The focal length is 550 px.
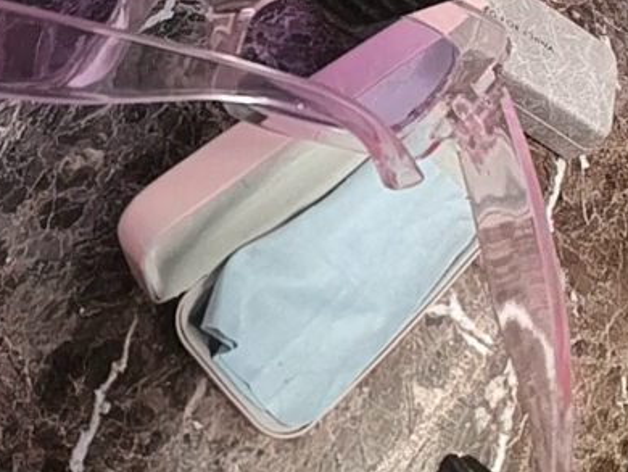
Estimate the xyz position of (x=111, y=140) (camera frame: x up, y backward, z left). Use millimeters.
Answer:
(41, -226, 87)

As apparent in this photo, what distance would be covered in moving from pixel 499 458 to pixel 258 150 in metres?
0.18

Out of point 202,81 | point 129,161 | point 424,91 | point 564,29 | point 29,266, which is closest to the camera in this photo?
point 202,81

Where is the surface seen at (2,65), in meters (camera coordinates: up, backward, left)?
(0.025, -0.069, 0.045)

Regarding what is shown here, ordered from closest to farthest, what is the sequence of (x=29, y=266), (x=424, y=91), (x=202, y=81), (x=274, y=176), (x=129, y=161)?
(x=202, y=81)
(x=424, y=91)
(x=274, y=176)
(x=29, y=266)
(x=129, y=161)

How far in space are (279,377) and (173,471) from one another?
0.06m

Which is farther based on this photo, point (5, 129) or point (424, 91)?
point (5, 129)

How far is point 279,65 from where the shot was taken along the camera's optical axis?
0.10 meters

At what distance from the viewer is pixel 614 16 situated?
13.43 inches

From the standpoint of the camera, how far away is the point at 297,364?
20.8 cm

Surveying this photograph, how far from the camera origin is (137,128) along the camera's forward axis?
0.758 ft

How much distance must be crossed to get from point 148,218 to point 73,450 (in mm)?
110

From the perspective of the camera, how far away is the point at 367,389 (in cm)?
22.3

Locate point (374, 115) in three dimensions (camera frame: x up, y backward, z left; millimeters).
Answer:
(25, -114, -13)

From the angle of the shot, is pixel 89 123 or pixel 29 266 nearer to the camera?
pixel 29 266

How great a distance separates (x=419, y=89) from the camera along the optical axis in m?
0.12

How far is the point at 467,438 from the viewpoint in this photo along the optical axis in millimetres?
226

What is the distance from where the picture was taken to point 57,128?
22.2 centimetres

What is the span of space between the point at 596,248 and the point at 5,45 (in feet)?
0.94

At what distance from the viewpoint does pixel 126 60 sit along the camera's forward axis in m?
0.08

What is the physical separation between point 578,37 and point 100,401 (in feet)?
0.97

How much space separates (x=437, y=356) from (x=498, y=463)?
0.190 ft

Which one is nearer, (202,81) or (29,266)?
(202,81)
